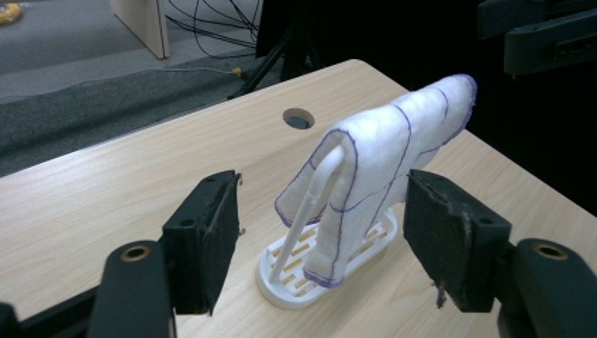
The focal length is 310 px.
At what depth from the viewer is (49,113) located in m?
1.16

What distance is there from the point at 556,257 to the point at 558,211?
0.50 meters

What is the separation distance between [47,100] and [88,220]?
1.24 metres

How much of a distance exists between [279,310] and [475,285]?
23.5 cm

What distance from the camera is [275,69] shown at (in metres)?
1.64

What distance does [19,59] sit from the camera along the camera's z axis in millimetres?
1316

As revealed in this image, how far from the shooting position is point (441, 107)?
19.1 cm

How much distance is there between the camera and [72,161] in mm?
333

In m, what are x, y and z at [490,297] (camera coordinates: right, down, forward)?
(0.046, 0.031, 0.073)

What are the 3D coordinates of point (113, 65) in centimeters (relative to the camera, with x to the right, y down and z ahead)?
(-86.8, -48.7, 142.2)

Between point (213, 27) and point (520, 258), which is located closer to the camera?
point (520, 258)

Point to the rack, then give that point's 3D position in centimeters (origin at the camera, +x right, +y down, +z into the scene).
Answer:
[278,286], at (-1.8, 10.1, 26.4)

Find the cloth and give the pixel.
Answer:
(380, 159)

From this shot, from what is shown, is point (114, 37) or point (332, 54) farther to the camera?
point (114, 37)

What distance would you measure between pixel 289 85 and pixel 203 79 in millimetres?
1112

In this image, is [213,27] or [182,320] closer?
[182,320]

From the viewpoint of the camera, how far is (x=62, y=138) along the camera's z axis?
1.10 m

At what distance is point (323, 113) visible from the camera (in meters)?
0.48

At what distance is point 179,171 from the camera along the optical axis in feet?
1.16
